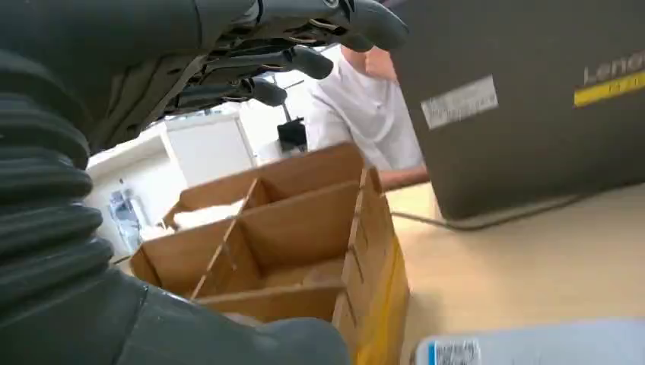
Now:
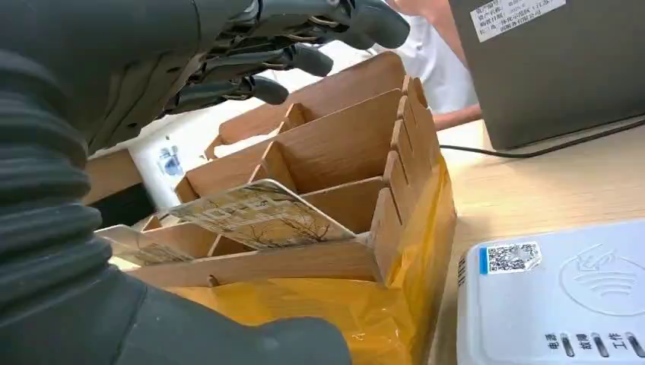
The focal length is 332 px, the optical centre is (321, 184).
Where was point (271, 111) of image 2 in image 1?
[235, 183]
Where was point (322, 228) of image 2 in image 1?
hidden
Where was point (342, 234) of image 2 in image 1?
hidden
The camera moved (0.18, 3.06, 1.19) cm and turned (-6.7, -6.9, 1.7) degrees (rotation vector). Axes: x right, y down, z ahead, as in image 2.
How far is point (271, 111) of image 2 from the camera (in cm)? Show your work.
Same point in image 1: (235, 183)
Lens distortion: small
Corrected for the turn = (235, 183) rotated by (6.7, 6.9, -1.7) degrees = (276, 146)
Parallax in y = 146 - 111 = 35 px
Pixels from centre = 146 - 184 = -38 px
Depth = (focal length * move down - pixels from centre * move ahead) / parallax = (332 * 3.06 - (-38) * 1.19) / 35 = (1015.92 - (-45.22)) / 35 = 1061.14 / 35 = 30.3 cm
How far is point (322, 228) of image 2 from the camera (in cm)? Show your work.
Same point in image 1: hidden, so can't triangulate
Estimated depth ≈ 12.3 cm
